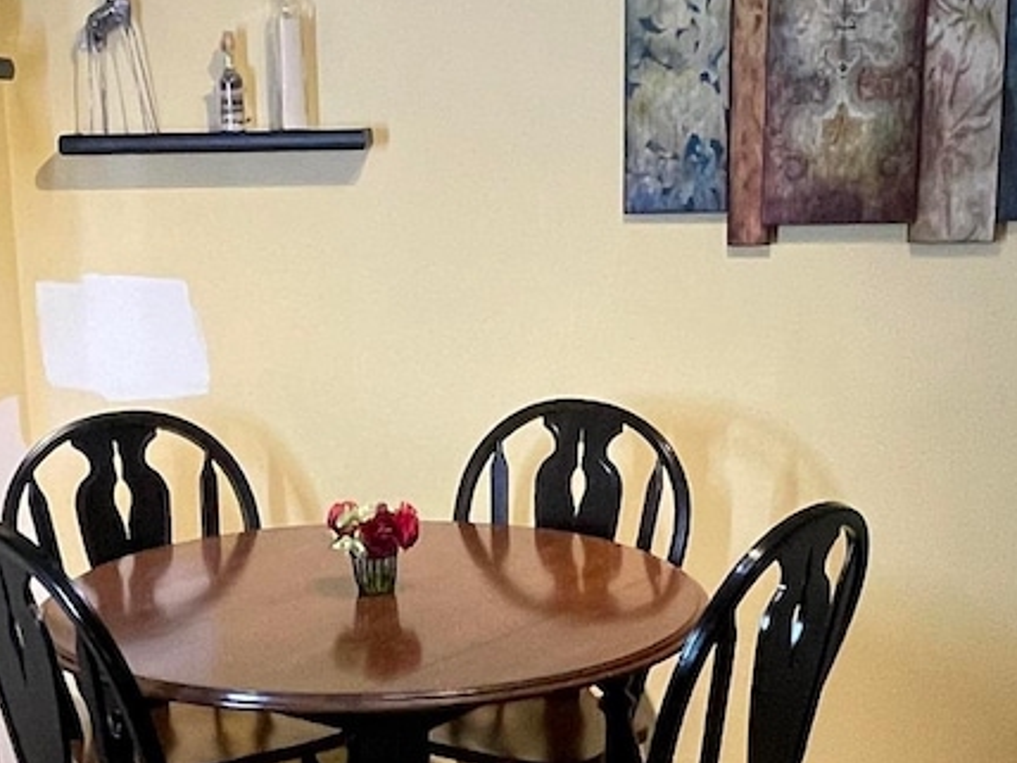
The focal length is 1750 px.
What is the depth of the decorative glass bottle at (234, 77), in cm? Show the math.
Opposite edges: (227, 33), (234, 132)
Actual span ≈ 19.2 cm
Span in pixels = √((234 − 227)² + (132 − 33)²) = 99 px
Distance from the camera = focal length × actual span / span in pixels = 1750 × 19.2 / 99 = 339.4 cm
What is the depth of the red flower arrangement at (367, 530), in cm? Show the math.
Opposite edges: (326, 529), (420, 532)
Actual span ≈ 14.0 cm
Span in pixels = √((420 − 326)² + (532 − 529)²) = 94 px
Distance from the camera = focal length × actual span / span in pixels = 1750 × 14.0 / 94 = 260.6 cm
